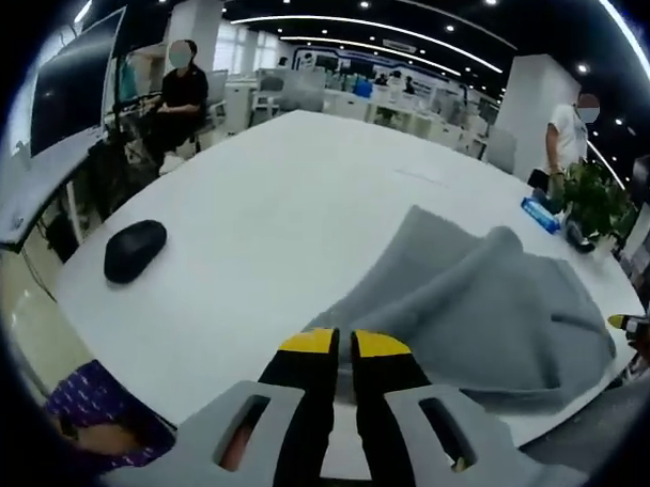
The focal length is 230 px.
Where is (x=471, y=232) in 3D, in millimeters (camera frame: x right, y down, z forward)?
(273, -19, 358)

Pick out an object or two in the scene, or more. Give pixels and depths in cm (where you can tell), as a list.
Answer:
- white table [289,189]: 36.9 cm
- grey towel [470,309]: 21.0 cm
- black mouse [133,248]

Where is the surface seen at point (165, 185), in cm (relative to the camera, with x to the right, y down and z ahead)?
(-30.1, -10.4, 33.7)

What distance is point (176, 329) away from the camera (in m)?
0.163

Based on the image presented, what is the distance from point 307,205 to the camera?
0.339 m

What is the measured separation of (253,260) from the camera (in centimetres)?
24.3

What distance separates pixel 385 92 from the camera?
2553 millimetres

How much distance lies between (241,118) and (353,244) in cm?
301.1

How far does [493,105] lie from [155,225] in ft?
22.502

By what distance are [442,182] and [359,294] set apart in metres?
0.461

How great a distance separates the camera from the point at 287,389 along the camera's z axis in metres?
0.064

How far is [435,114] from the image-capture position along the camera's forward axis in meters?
2.660

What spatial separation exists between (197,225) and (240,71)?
19.662 feet

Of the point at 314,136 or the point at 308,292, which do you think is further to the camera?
the point at 314,136

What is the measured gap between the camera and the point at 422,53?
3888mm

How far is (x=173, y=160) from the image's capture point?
47.51 inches

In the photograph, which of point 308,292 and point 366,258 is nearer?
point 308,292

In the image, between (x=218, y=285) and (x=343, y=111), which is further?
(x=343, y=111)
